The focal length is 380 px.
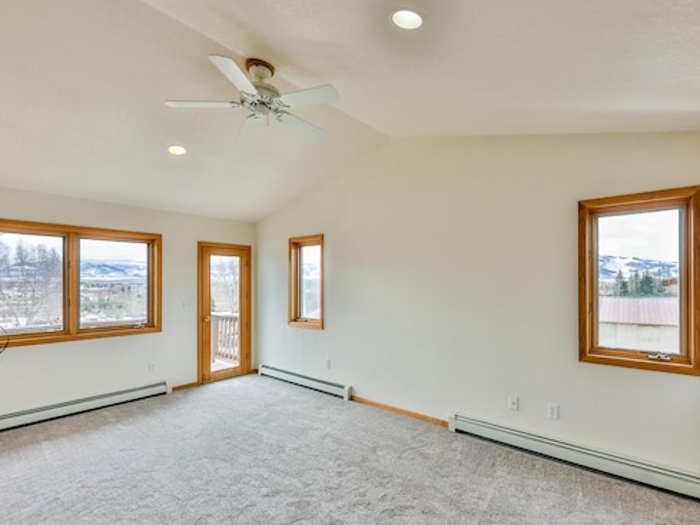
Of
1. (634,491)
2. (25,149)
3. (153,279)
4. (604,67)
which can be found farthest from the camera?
(153,279)

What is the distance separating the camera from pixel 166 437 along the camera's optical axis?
3744 mm

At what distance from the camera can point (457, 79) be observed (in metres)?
2.32

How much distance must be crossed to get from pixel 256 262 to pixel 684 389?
5.41 m

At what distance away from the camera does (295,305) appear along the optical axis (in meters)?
5.69

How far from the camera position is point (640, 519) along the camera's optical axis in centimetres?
231

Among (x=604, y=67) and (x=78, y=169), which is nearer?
(x=604, y=67)

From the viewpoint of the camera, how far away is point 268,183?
4.94 metres

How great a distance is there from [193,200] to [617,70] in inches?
184

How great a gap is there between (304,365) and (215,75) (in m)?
3.79

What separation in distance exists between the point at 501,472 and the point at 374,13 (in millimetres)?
3214

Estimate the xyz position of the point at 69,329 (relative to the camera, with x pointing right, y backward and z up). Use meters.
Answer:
(-3.17, -4.51, -0.76)

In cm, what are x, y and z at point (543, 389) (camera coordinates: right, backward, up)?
(169, -324, -111)

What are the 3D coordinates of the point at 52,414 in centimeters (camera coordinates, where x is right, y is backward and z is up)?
(-317, -426, -162)

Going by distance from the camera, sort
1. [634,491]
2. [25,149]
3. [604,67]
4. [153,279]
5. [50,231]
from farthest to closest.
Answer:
[153,279]
[50,231]
[25,149]
[634,491]
[604,67]

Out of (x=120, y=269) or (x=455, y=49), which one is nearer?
(x=455, y=49)

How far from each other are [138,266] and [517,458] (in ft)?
16.2

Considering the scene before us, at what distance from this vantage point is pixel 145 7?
7.41ft

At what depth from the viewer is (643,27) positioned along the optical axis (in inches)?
59.8

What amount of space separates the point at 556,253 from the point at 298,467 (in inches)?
109

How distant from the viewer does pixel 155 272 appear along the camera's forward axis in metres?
5.22

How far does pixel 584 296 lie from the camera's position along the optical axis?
302 centimetres

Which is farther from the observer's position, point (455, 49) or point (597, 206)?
point (597, 206)
